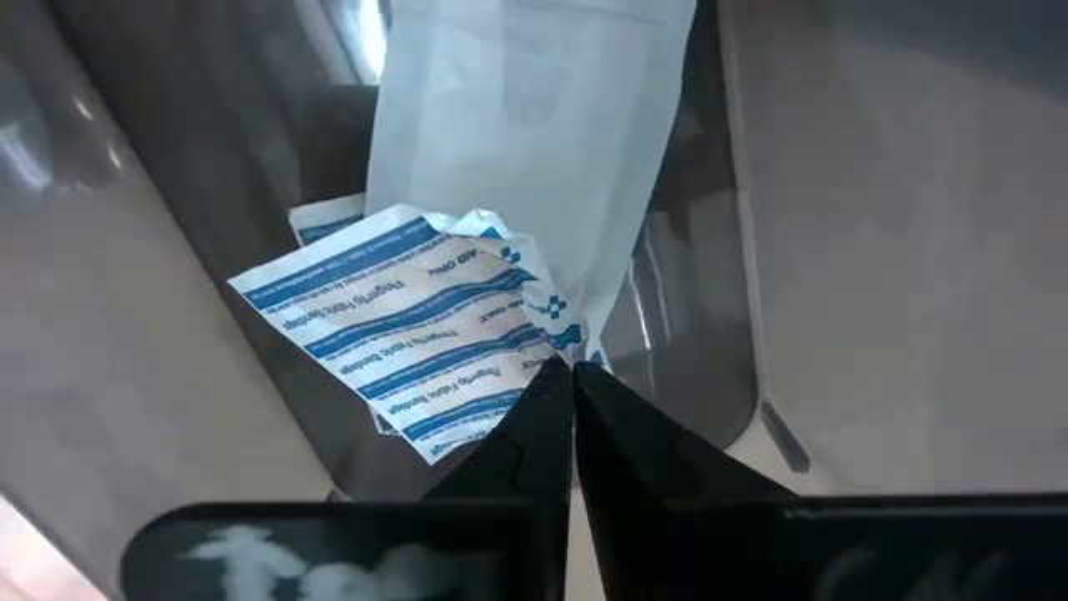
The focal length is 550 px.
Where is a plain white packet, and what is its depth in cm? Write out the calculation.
Pixel: (531, 84)
Edge pixels: (374, 130), (657, 176)
Size in the image = √((657 - 374)² + (176 - 130)²) = 287 px
Actual size ≈ 5.9 cm
Depth = focal length × actual size / size in the image = 550 × 5.9 / 287 = 11.3 cm
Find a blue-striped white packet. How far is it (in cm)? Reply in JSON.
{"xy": [418, 301], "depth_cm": 11.3}
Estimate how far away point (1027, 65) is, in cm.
10.7
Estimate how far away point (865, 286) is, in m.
0.130
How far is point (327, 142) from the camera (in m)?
0.114
